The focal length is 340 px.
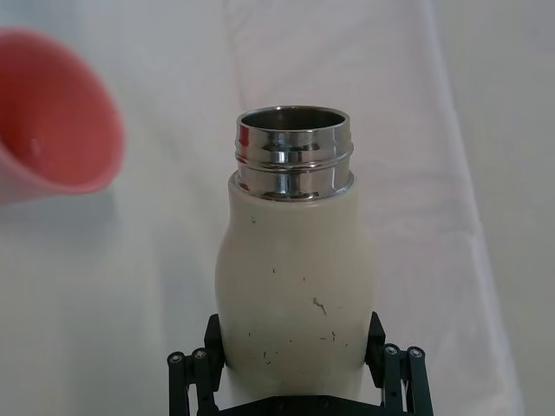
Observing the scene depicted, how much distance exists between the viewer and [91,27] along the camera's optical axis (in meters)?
0.279

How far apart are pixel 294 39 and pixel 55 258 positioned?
1.458ft

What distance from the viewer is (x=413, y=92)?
17.73 inches

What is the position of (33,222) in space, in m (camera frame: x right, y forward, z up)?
(-0.146, 0.201, -0.005)

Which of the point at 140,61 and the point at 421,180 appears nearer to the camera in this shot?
the point at 140,61

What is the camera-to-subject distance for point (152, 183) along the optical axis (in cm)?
30.9

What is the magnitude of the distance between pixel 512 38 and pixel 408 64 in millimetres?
138

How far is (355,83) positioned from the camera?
477mm

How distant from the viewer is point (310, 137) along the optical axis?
0.108 meters

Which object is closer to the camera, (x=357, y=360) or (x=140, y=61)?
(x=357, y=360)

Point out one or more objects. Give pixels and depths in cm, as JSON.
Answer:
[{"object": "cup lid", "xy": [53, 125], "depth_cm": 17.4}, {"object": "thermos", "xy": [296, 295], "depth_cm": 12.2}]

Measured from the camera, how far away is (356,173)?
1.582 feet

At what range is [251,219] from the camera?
0.118m

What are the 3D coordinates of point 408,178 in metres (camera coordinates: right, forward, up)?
(0.171, 0.457, 0.048)

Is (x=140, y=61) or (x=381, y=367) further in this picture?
(x=140, y=61)

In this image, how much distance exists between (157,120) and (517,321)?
1.701ft

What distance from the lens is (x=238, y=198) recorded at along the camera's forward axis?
0.394 ft

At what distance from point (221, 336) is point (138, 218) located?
16.7 cm
